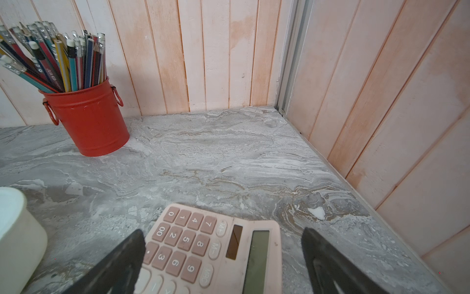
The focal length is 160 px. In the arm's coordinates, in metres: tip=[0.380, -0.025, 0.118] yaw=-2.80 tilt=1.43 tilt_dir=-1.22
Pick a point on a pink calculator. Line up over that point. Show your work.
Pink calculator: pixel (216, 249)
Spot straight below the gripper: (228, 291)
Gap right in the picture: about -0.012 m
Gap up in the picture: about 0.033 m
Picture right, in the arm's axes = (cos(yaw), sin(yaw)) = (cos(-2.80), sin(-2.80)) = (-0.942, -0.335)
Picture up, in the arm's axes = (-sin(yaw), cos(yaw)) = (0.335, -0.942)
Move = gap right * picture right + gap up * picture up = -0.012 * (-0.942, -0.335) + 0.033 * (0.335, -0.942) = (0.022, -0.027) m
Goal = tip + move = (0.380, -0.025) + (0.022, -0.027) = (0.402, -0.052) m
Distance to move = sqrt(0.022^2 + (-0.027)^2) = 0.035 m
Lined up before the move (within 0.02 m)? 0.035 >= 0.02, so no
